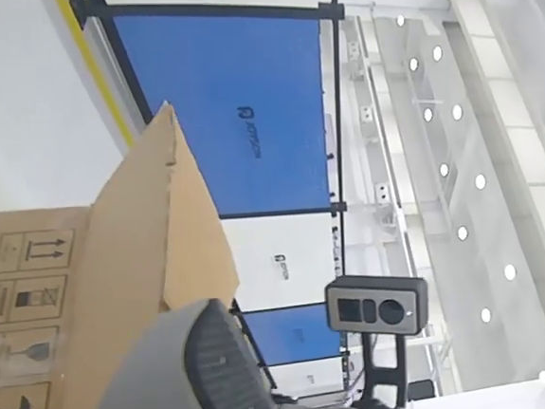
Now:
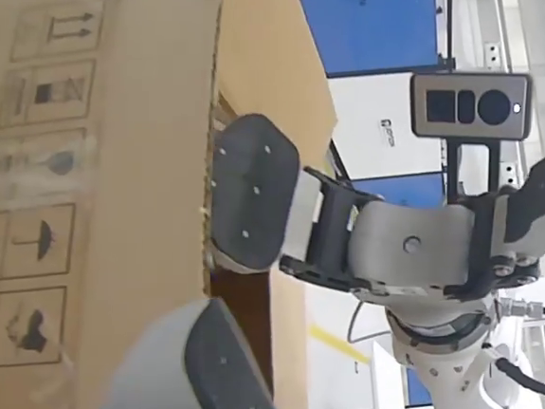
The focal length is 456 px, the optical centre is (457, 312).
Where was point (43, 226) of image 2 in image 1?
[22, 400]
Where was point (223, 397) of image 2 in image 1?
on the gripper
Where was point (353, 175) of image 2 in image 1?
[250, 305]
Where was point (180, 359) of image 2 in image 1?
on the gripper
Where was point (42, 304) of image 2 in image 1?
out of view
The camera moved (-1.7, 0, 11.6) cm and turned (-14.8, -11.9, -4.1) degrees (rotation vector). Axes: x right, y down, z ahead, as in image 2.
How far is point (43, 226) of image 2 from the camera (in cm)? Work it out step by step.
Match in image 1: (22, 400)
Lens distortion: too large to triangulate
Depth ≈ 19.7 cm
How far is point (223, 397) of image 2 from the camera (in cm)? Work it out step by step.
Match in image 1: it moves with the camera, so can't triangulate
Depth ≈ 8.8 cm
